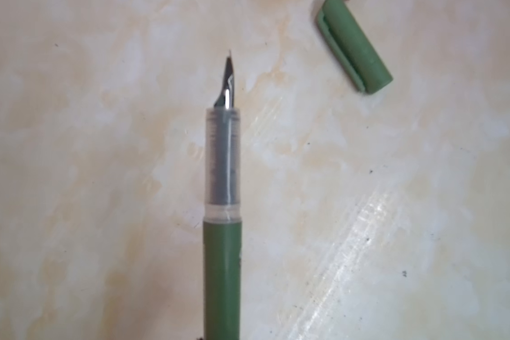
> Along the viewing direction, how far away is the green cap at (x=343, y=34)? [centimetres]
Maybe 16.9 cm.
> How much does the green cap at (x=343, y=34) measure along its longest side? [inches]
I'd put the green cap at (x=343, y=34) at 2.2 in.
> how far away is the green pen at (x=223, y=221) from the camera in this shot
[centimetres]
Depth: 8.6 cm.
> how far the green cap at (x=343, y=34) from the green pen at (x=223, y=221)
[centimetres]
It comes to 13.9 cm.
